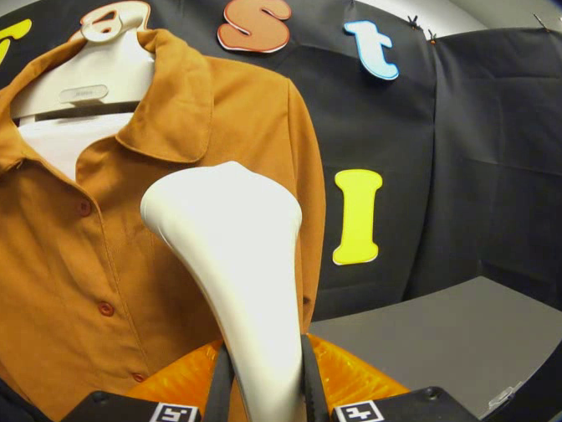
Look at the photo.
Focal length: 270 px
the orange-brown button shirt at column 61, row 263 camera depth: 16.6 centimeters
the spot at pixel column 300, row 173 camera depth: 24.4 centimeters
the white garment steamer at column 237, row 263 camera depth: 11.7 centimeters
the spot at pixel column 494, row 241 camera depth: 74.0 centimeters
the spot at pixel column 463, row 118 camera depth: 81.6 centimeters
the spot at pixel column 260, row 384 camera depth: 9.8 centimeters
